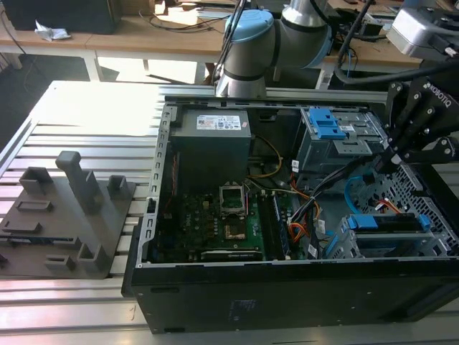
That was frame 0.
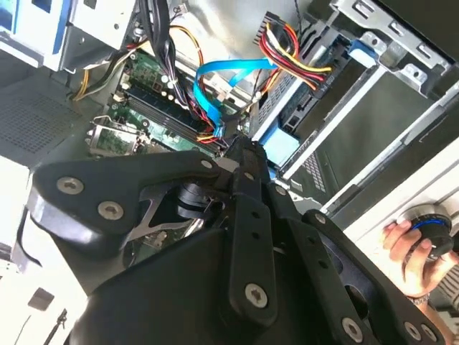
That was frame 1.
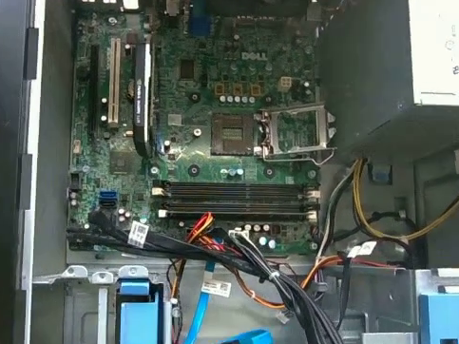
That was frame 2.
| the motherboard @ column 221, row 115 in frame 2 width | 0.24m |
